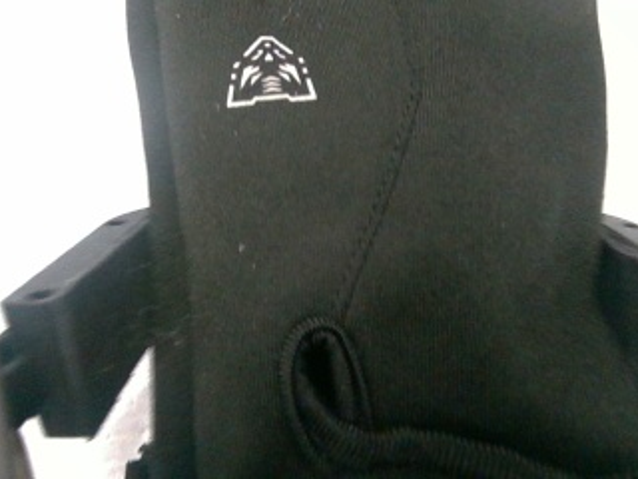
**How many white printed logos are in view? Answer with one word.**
One

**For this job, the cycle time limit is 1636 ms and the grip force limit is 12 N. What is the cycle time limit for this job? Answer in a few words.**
1636 ms

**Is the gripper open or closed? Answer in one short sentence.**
The gripper is open, with its jaws wide apart.

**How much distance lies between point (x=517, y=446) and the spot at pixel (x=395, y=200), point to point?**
about 5.0 centimetres

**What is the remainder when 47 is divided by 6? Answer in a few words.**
The remainder is 5

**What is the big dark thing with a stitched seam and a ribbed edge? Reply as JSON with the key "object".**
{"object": "fabric garment"}

